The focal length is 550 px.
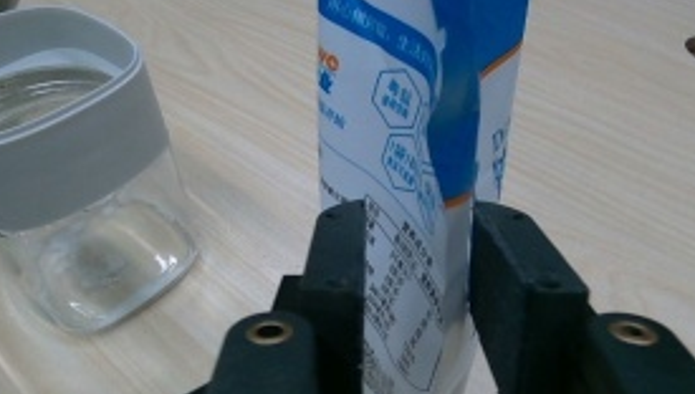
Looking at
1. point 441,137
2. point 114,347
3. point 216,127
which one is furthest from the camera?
point 216,127

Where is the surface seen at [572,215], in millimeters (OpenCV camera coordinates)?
(116, 10, 278)

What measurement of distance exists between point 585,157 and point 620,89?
8.4 centimetres

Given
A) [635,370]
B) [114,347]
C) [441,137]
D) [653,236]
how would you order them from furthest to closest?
[653,236], [114,347], [441,137], [635,370]

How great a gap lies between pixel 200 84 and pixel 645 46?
0.322 meters

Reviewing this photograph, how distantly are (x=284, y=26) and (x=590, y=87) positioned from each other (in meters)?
0.223

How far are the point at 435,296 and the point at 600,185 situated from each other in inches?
9.10

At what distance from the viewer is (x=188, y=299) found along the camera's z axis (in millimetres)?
243

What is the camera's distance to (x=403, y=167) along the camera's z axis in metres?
0.097

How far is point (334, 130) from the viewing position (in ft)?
0.374

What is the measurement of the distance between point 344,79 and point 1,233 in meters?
0.146

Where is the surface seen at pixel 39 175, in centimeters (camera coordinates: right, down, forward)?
(-9.5, -0.7, 17.3)

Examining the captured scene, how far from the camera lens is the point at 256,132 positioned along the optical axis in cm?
32.5

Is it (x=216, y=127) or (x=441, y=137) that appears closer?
(x=441, y=137)

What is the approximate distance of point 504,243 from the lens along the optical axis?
0.086 m

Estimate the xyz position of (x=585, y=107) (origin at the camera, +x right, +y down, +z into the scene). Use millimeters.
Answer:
(152, -57, 346)

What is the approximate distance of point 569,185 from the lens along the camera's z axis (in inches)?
11.58

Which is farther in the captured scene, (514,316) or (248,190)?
(248,190)

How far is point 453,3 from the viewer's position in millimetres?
81

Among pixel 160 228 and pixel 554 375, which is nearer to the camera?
pixel 554 375

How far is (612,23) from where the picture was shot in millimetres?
424

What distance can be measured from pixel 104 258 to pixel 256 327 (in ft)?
0.690

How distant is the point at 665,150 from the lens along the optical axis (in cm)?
31.5
